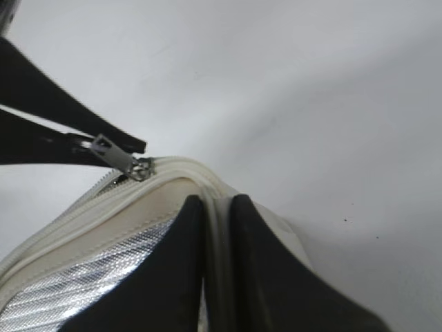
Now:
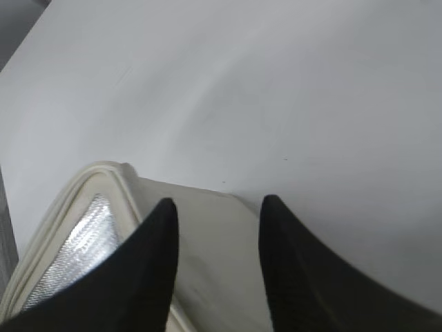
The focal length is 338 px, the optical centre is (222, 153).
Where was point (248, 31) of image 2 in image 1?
[365, 39]
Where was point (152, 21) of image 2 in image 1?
out of view
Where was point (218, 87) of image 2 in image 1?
[303, 91]
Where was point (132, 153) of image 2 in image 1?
[165, 127]
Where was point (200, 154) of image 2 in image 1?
[255, 162]
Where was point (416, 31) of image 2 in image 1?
out of view
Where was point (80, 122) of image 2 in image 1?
[109, 66]
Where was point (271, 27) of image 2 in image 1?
[397, 45]
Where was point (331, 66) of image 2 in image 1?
out of view
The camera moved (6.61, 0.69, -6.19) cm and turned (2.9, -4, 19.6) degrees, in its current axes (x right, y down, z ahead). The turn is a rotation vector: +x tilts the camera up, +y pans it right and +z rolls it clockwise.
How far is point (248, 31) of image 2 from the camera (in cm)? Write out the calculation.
In image 1: (365, 39)
Lens distortion: small
With the camera's turn undone = (365, 39) rotated by (-2.9, 4, -19.6) degrees = (345, 9)
Parallax in x = 345 - 248 = 97 px
Pixels from centre = 345 - 222 = 123 px
Depth = (focal length · move right - pixels from centre · move ahead) / parallax = (338 · 6.61 - 123 · (-6.19)) / 97 = (2234.18 - (-761.37)) / 97 = 2995.55 / 97 = 30.9 cm
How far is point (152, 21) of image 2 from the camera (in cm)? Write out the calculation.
In image 1: out of view, so can't triangulate
Depth ≈ 39.9 cm
